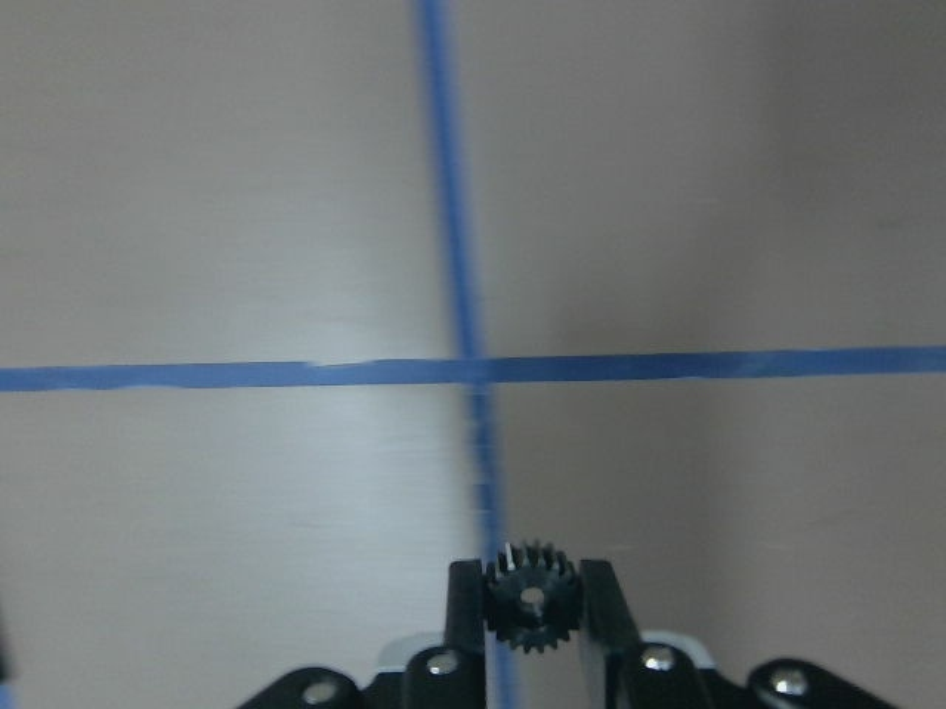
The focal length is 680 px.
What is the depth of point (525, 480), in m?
0.288
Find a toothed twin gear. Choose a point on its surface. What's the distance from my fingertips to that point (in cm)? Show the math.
Where the fingertips would meet: pixel (530, 602), depth ~ 16.0 cm
Toothed twin gear: pixel (534, 598), depth ~ 15.0 cm
Forward = object depth - fingertip depth = 15.0 - 16.0 = -1.0 cm
Right of the fingertips ~ 0.0 cm
Down from the fingertips ~ -0.5 cm
Distance = sqrt(forward**2 + right**2 + down**2) = sqrt((-1.0)**2 + 0.0**2 + (-0.5)**2) = 1.1 cm
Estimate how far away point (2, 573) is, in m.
0.333
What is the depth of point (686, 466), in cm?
27.7
